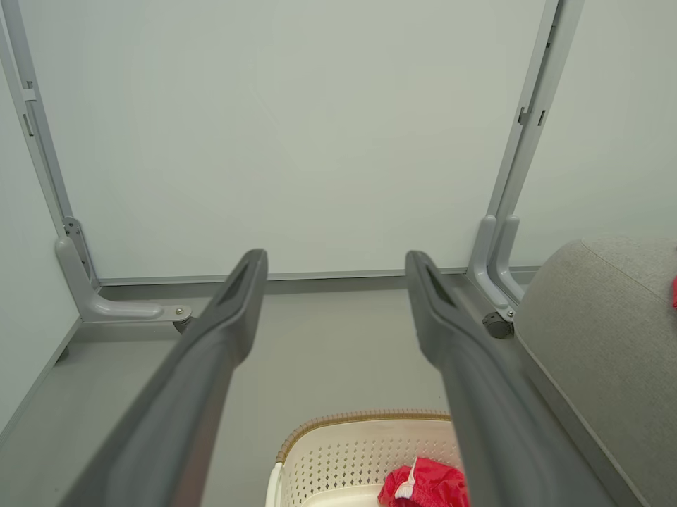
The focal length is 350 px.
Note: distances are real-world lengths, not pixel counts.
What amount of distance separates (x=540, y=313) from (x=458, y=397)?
643 mm

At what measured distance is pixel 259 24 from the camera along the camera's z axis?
584 mm

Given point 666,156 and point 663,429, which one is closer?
point 663,429

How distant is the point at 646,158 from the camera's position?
2.859 ft

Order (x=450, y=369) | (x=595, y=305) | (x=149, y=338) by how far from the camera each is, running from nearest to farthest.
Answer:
(x=450, y=369)
(x=595, y=305)
(x=149, y=338)

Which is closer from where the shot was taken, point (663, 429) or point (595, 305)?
point (663, 429)

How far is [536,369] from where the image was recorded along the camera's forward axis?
63.0cm

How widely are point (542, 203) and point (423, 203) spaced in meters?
0.325

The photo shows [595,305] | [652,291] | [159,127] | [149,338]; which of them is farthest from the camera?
[149,338]

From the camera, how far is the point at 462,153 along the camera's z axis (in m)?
0.782

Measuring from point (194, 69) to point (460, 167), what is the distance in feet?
1.936

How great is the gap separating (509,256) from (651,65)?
1.738ft

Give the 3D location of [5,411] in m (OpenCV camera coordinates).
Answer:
(-0.478, 0.229, 0.462)

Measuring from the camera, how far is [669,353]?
1.357 feet

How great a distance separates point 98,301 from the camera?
66.5 cm

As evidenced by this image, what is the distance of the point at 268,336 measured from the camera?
2.549 feet

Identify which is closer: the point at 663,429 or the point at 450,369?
the point at 450,369

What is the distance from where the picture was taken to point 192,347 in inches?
2.83

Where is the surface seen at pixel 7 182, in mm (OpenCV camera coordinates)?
(-481, -103, 464)

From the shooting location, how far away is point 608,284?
1.666 feet

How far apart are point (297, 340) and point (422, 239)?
1.297ft

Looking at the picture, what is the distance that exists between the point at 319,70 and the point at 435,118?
0.868 feet

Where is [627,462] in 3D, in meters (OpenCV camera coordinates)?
(0.382, 0.277, 0.452)
